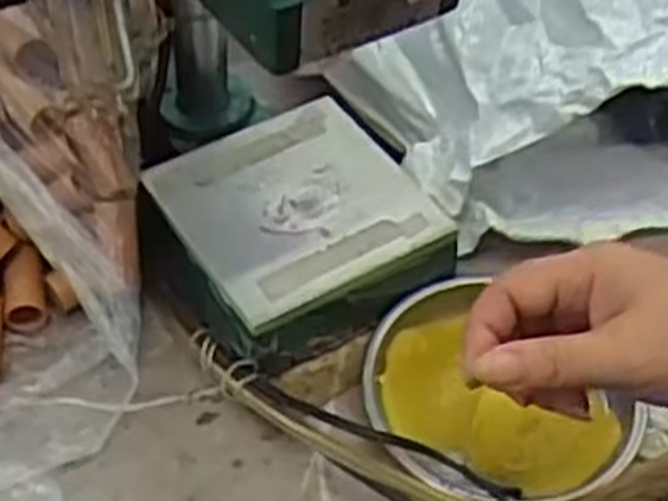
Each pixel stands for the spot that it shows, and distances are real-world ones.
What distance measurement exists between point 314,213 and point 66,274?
0.128 meters

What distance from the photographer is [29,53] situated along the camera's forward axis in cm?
58.1

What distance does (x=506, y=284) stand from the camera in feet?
1.405

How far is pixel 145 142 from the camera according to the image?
0.636 m

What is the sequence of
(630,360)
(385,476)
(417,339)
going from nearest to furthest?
(630,360) < (385,476) < (417,339)

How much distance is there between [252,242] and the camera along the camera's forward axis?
1.785ft

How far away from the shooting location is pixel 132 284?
557 mm

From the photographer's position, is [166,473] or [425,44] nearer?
[166,473]

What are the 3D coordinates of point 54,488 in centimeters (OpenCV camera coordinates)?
(-12.7, 10.9, 50.0)

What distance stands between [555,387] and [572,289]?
0.125 feet

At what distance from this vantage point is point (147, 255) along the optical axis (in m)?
0.574

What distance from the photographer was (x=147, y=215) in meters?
0.576

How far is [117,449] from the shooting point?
1.709ft

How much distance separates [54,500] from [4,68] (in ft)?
0.778

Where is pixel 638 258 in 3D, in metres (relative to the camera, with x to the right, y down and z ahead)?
(0.114, 0.003, 0.423)

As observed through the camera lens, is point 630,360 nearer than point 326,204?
Yes

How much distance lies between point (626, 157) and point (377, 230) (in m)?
0.171

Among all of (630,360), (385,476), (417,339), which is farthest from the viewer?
(417,339)

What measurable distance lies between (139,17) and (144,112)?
6.9 centimetres

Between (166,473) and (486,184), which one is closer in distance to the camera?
(166,473)

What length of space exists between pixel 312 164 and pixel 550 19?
0.147m

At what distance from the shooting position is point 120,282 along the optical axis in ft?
1.816

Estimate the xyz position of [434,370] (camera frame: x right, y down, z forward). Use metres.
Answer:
(0.049, 0.059, 0.545)
